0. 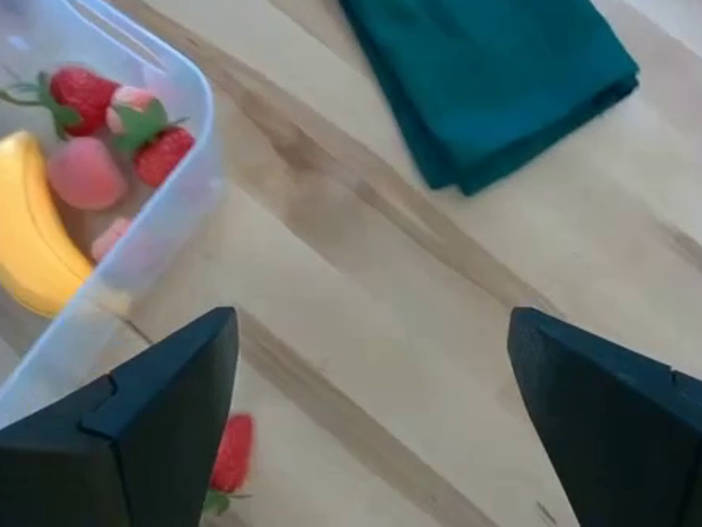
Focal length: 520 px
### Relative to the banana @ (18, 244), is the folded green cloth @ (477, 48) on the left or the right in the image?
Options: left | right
right

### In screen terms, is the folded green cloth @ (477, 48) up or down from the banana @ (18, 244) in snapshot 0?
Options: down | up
up

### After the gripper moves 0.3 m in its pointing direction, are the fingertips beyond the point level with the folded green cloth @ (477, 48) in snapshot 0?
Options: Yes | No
Yes

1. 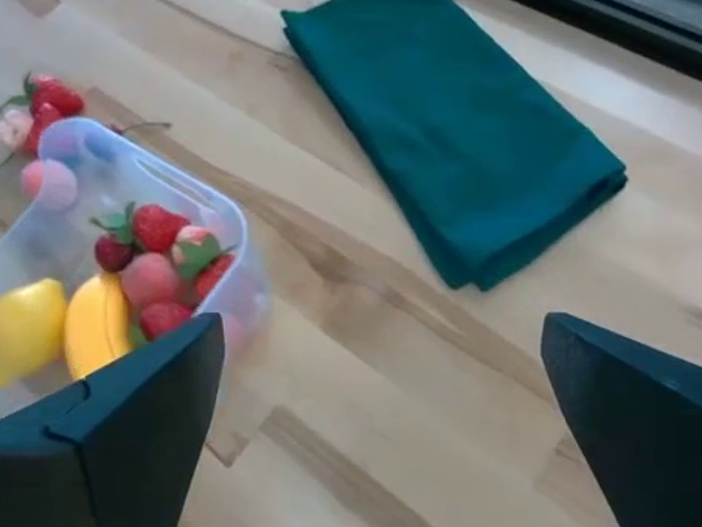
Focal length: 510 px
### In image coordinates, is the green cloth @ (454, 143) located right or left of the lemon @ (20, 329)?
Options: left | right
right

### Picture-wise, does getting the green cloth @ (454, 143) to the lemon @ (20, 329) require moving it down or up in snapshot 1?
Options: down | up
down

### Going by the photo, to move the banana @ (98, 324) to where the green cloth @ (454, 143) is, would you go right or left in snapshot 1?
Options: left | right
right

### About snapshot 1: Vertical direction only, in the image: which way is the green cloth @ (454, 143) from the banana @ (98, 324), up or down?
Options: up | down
up

